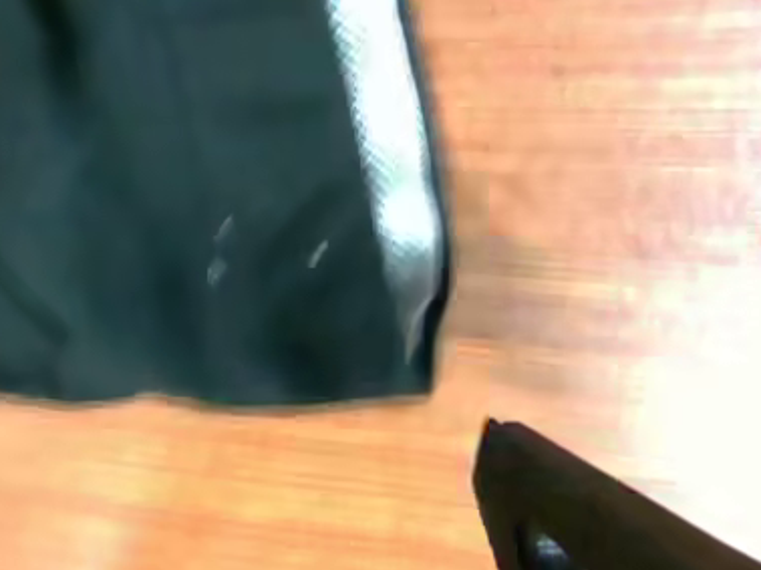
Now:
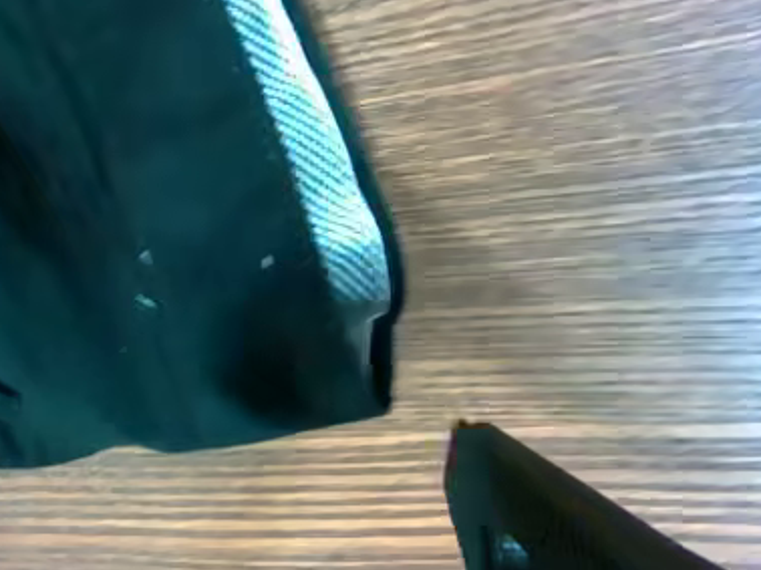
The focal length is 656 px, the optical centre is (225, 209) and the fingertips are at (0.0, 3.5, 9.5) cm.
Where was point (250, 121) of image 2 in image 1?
[337, 125]
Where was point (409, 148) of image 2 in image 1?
[467, 152]
